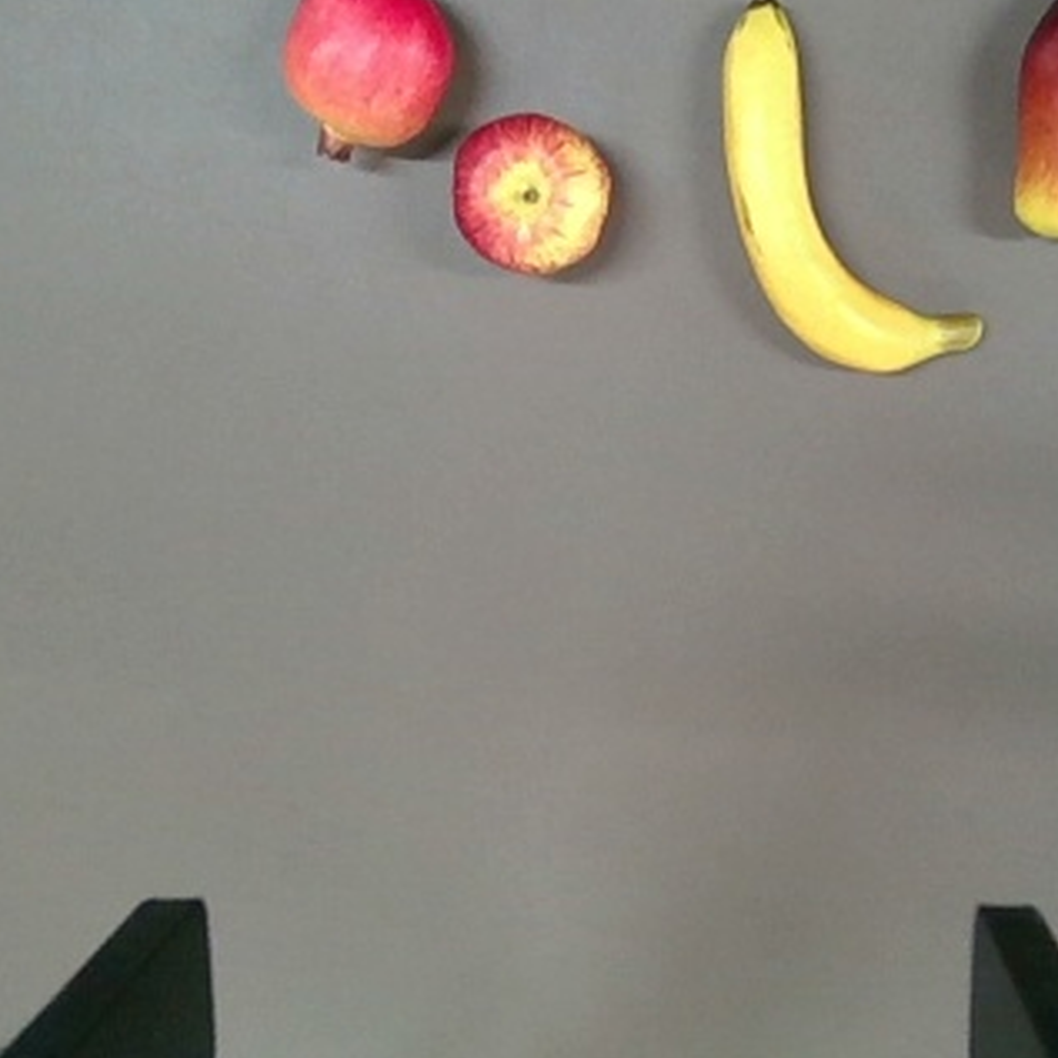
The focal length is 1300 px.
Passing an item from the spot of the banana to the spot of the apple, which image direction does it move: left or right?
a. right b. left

b. left

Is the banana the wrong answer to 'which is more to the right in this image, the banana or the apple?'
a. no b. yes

a. no

